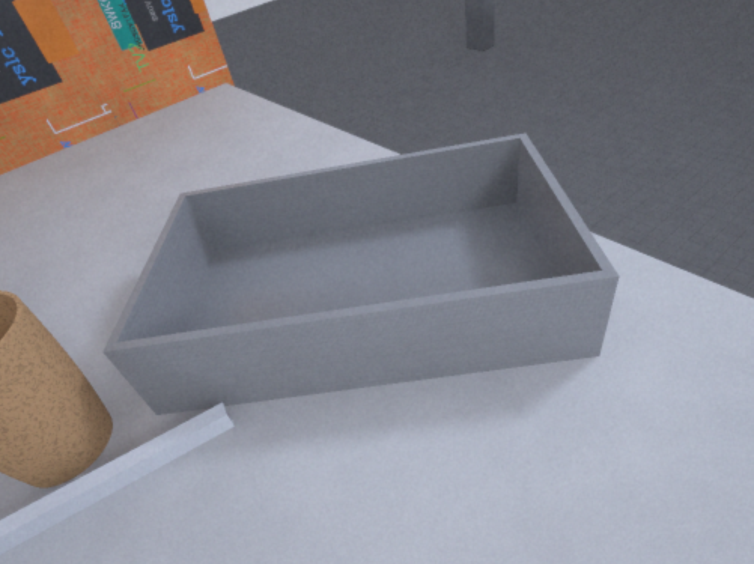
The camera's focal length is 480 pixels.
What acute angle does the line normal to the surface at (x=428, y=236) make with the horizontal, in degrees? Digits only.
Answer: 90
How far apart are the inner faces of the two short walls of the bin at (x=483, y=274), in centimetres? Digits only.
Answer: 24.9
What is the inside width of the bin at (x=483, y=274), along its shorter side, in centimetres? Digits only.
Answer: 14.6
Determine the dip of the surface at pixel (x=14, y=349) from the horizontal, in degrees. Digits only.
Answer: 90
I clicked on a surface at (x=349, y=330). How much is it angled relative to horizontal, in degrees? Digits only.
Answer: 90
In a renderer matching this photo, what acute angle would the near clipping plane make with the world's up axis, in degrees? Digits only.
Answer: 41
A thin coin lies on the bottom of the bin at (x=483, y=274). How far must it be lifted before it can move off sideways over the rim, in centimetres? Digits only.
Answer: 5.5
